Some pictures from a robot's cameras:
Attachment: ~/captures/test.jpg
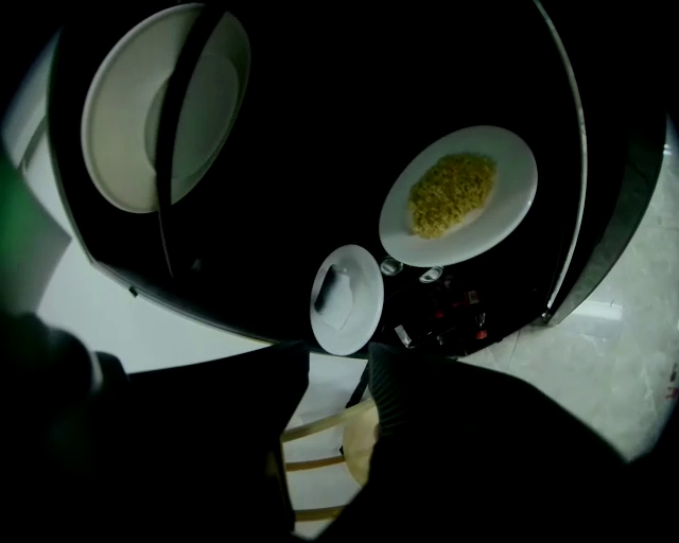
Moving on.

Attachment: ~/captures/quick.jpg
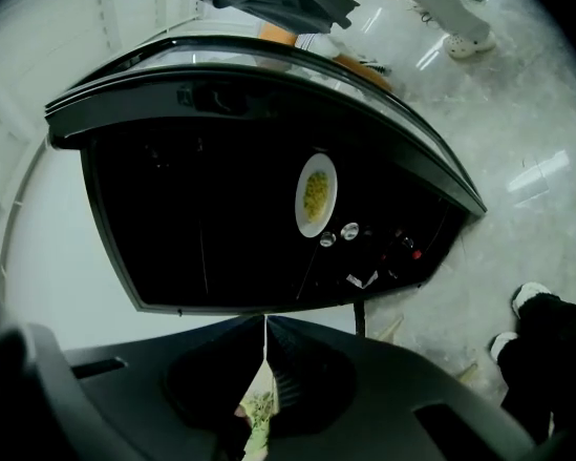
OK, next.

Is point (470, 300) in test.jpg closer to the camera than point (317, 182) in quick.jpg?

No

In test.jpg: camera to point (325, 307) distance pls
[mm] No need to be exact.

191 mm

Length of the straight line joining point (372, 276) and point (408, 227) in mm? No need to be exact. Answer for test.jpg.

57 mm

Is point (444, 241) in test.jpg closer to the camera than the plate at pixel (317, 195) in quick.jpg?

Yes

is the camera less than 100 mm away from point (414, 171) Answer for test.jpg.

No

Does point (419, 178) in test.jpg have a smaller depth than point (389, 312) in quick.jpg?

Yes

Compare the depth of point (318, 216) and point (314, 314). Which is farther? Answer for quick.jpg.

Point (314, 314)

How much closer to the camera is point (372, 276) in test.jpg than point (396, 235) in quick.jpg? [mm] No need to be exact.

329 mm

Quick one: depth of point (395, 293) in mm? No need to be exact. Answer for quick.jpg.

487 mm

